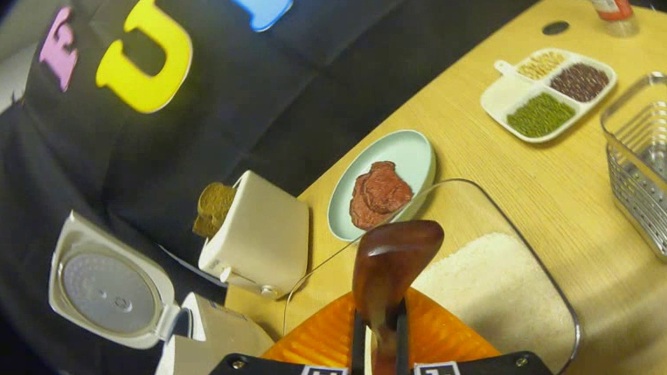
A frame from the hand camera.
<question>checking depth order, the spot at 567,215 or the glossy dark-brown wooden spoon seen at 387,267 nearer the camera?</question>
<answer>the glossy dark-brown wooden spoon seen at 387,267</answer>
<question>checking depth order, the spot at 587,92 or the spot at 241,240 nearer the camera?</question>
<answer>the spot at 587,92</answer>
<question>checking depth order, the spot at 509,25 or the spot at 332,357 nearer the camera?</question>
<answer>the spot at 332,357</answer>
